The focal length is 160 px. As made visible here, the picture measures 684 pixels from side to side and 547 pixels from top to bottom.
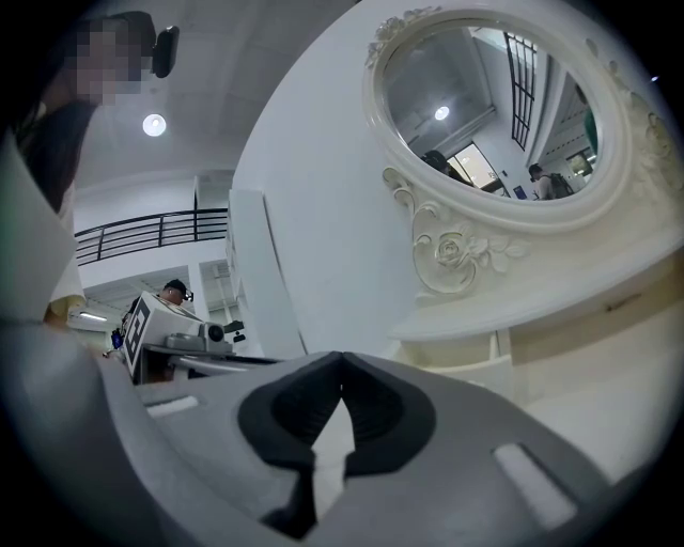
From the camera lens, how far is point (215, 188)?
3.063m

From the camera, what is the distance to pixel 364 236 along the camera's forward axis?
1.553ft

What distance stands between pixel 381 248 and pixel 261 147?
1459 mm

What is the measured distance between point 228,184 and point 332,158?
14.709 feet

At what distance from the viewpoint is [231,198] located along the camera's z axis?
3.072 ft

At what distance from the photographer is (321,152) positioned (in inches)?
21.90

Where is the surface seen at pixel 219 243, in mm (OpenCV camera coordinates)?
(-2364, -574, 2609)

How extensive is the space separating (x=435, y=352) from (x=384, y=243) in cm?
29.6

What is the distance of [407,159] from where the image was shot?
0.280 metres

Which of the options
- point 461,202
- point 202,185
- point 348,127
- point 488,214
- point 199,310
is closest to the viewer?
point 488,214

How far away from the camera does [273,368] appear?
0.075 meters

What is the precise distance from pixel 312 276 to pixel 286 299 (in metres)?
0.359

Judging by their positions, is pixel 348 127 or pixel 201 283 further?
pixel 201 283

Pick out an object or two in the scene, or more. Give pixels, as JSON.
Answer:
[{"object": "oval mirror", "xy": [492, 107]}]

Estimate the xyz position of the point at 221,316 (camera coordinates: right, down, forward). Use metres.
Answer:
(-3.134, 1.130, 3.500)

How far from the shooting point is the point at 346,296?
0.571 metres

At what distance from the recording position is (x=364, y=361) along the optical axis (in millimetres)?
93

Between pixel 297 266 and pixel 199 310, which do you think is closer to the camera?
pixel 297 266
